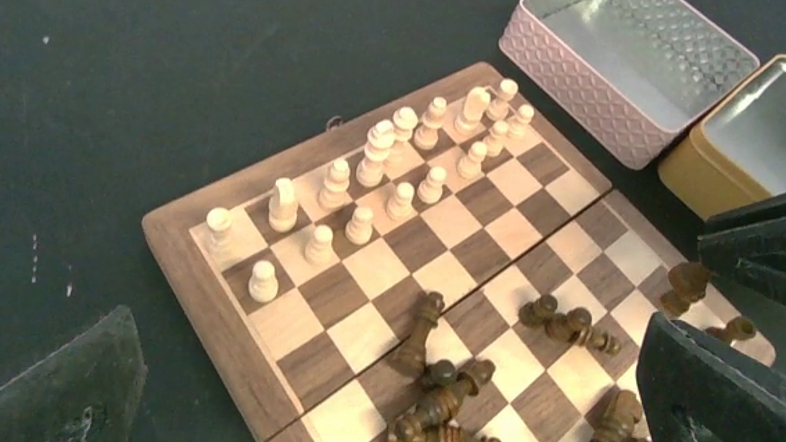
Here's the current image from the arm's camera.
How far left or right of the fingertips is the board at (606, 259)?

From here, 140 millimetres to the right.

How does the arm need to move the fingertips, in the gripper frame, to reach the small chequered wooden chessboard at (318, 394)?

Should be 38 millimetres to the left, 155 millimetres down and 124 millimetres forward.

Is the board at (606, 259) still farther away than 120 millimetres along the line the tool tip is pointing? Write 1 for yes and 0 for no.

1

